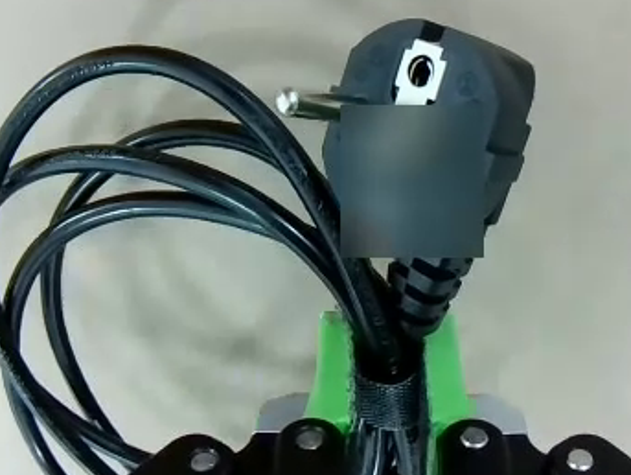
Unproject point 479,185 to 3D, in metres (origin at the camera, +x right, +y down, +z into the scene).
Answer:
(0.026, -0.008, 0.102)

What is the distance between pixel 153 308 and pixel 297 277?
49 mm

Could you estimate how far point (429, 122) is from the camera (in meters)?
0.099

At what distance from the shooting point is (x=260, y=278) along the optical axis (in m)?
0.193

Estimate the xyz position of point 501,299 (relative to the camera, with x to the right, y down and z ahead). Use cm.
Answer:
(5.1, 1.7, 17.9)

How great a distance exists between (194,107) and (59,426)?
0.092 metres

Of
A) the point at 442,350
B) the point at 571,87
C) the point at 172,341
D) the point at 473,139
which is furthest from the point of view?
the point at 172,341

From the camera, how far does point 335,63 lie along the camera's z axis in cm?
16.2

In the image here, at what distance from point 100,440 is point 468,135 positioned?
0.416 ft

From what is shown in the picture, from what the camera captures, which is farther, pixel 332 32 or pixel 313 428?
pixel 332 32

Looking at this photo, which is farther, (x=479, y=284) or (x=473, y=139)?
(x=479, y=284)

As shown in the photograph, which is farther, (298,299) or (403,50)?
(298,299)

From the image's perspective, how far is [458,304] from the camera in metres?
0.183

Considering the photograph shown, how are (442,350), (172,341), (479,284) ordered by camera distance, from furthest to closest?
(172,341)
(479,284)
(442,350)

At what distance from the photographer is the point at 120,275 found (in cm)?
20.3

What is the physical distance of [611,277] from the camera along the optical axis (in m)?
0.170

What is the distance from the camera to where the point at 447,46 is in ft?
0.318

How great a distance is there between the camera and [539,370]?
186 millimetres

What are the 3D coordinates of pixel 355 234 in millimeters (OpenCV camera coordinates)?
(7, 0, 112)

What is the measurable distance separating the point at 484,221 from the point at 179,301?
0.396ft

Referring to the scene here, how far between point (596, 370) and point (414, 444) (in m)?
0.075

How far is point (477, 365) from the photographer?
189mm
